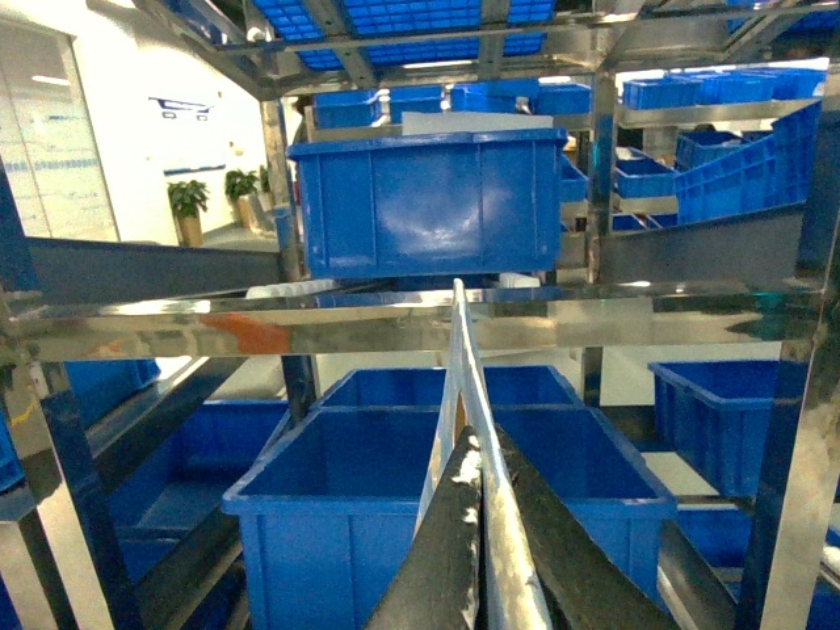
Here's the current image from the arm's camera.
Wider than 400 mm? I mean the blue bin @ 433,204. Yes or no?
no
Give the true size of the blue bin @ 433,204 along its longest axis.
around 325 mm
